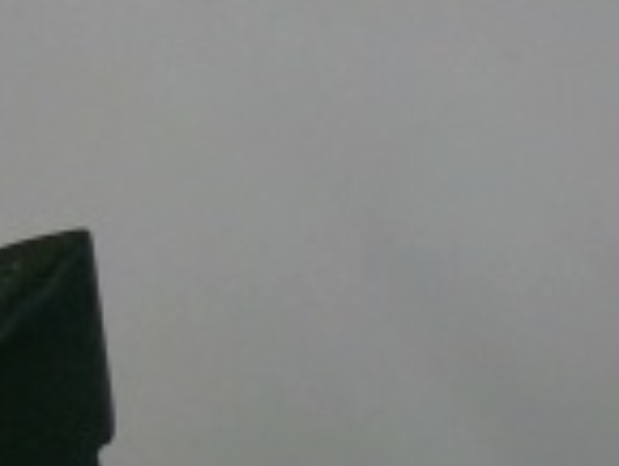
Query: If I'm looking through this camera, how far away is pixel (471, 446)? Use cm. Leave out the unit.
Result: 19.7
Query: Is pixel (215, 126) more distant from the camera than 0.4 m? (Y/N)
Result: N
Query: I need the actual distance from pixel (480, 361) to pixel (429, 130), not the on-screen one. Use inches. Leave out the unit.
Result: 2.7
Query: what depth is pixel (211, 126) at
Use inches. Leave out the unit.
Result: 9.8
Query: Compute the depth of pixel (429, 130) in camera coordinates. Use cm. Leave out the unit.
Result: 24.5
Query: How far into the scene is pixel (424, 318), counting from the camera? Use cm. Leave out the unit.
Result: 21.4
